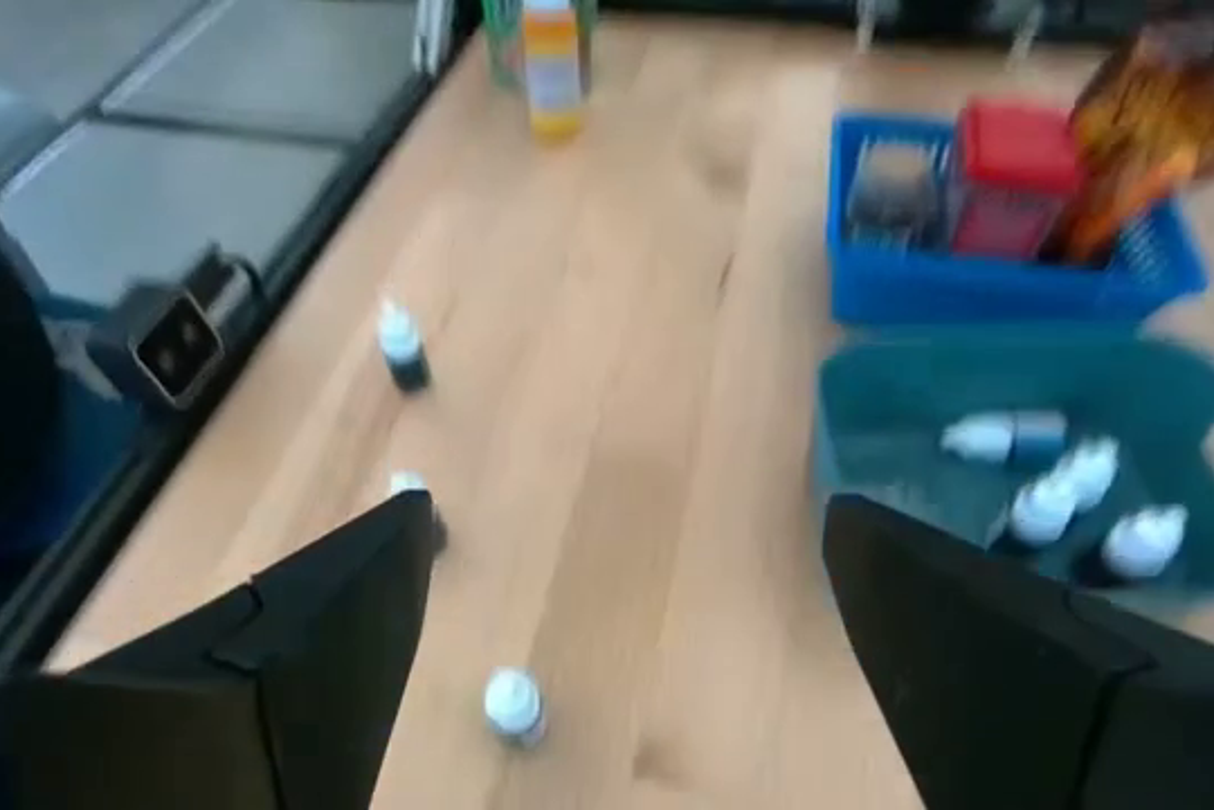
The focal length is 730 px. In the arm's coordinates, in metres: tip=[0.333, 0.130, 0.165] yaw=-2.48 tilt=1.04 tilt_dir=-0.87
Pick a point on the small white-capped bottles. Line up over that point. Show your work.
Small white-capped bottles: at (403, 345)
Going straight down, the gripper lands at: (639, 785)
Gap right in the image ~ -0.098 m
Gap up in the image ~ 0.179 m
Image right, in the arm's axes = (cos(yaw), sin(yaw)) = (cos(-2.48), sin(-2.48)) = (-0.789, -0.614)
Image up, in the arm's axes = (-sin(yaw), cos(yaw)) = (0.614, -0.789)
Move = gap right * image right + gap up * image up = -0.098 * (-0.789, -0.614) + 0.179 * (0.614, -0.789) = (0.187, -0.081) m
New position = tip + move = (0.333, 0.130) + (0.187, -0.081) = (0.520, 0.049) m
Distance to move = sqrt(0.187**2 + (-0.081)**2) = 0.204 m
Already lined up (within 0.02 m)? 0.204 >= 0.02, so no
